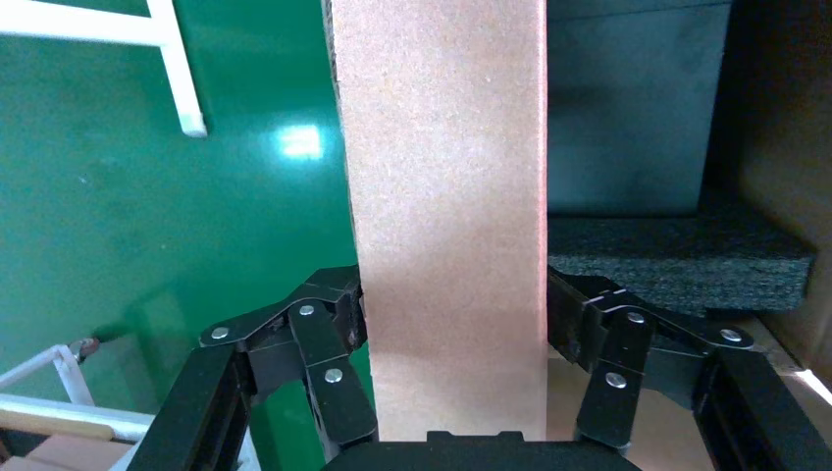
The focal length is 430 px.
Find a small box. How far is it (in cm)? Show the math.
Location: (446, 177)
Opposite edges: (353, 220), (546, 219)
Apparent span = √((546 − 353)² + (220 − 219)²) = 193 px
Actual span ≈ 5.7 cm
Depth = focal length × actual span / apparent span = 430 × 5.7 / 193 = 12.7 cm
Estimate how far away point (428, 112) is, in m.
0.120
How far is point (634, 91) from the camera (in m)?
0.373
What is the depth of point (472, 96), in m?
0.117
